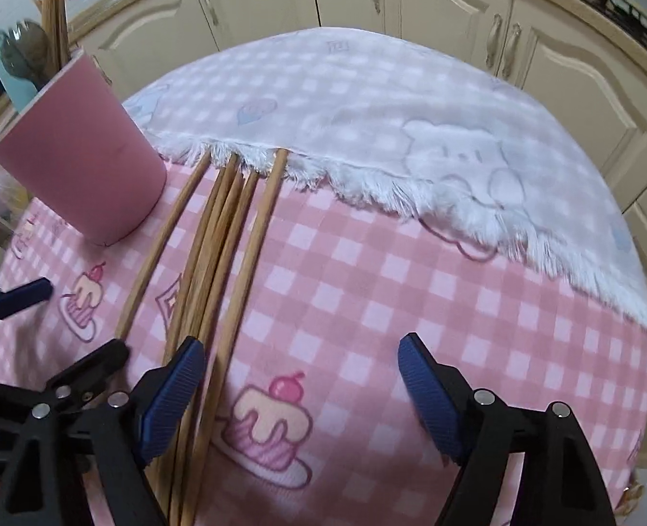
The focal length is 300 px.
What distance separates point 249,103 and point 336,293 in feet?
0.532

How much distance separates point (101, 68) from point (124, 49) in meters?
0.104

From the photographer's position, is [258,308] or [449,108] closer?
[258,308]

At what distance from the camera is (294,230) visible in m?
0.151

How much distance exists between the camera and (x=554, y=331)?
0.371ft

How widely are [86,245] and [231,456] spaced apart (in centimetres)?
17.5

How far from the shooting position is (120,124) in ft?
0.421

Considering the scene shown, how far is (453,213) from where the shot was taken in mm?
136

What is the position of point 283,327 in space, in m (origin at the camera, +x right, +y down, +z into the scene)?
(-0.018, 0.029, 0.131)

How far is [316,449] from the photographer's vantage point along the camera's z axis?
0.354 feet

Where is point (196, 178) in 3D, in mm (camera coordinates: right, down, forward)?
(-80, -54, 173)

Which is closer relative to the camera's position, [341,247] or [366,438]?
[366,438]

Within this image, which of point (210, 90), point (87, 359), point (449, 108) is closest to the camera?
point (87, 359)

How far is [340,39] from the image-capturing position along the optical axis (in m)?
0.227

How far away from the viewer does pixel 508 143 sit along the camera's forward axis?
0.518 feet

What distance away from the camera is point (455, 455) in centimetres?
6.4

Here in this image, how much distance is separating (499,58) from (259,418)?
2.428 feet

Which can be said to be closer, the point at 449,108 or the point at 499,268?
the point at 499,268

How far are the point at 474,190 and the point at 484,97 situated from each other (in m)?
0.101

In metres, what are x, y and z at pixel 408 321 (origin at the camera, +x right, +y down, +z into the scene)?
(0.038, 0.026, 0.126)

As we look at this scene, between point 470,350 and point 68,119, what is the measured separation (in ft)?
0.719

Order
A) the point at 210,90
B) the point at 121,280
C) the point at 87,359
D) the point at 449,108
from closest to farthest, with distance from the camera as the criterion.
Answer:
the point at 87,359
the point at 121,280
the point at 449,108
the point at 210,90

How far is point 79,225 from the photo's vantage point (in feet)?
0.468
